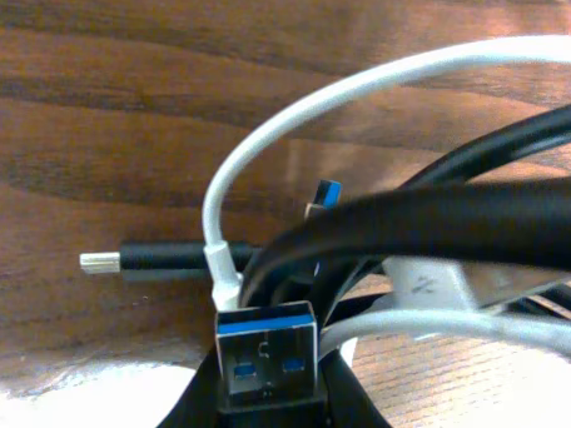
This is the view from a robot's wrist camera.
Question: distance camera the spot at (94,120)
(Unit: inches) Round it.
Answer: approximately 3 inches

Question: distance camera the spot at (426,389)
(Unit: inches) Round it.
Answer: approximately 5 inches

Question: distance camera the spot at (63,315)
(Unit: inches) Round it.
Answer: approximately 3 inches

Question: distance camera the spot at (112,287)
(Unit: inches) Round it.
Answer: approximately 3 inches

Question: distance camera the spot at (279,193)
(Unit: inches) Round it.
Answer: approximately 3 inches

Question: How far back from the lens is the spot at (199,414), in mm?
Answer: approximately 60 millimetres

